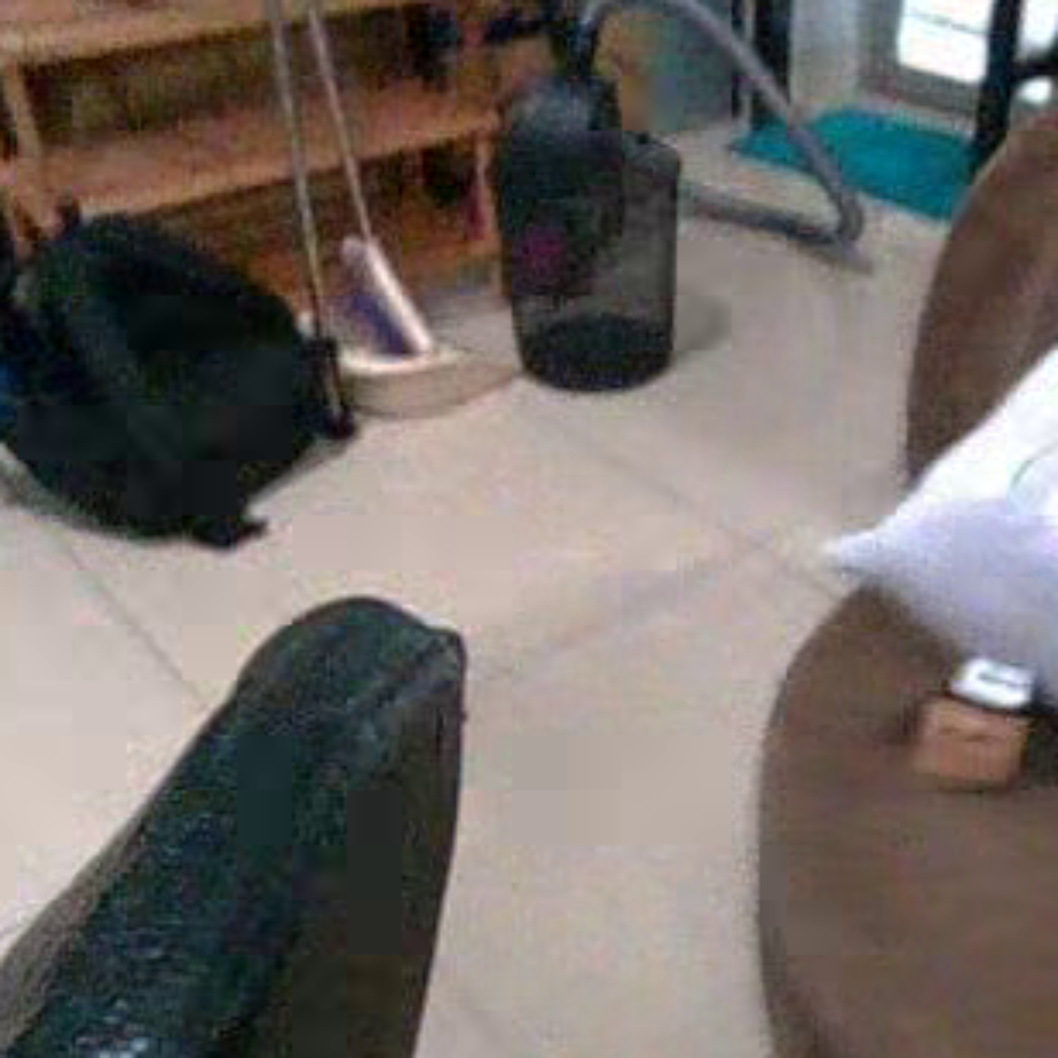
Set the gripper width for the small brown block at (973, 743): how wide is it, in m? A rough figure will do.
0.05 meters

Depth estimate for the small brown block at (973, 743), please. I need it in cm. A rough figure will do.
62 centimeters

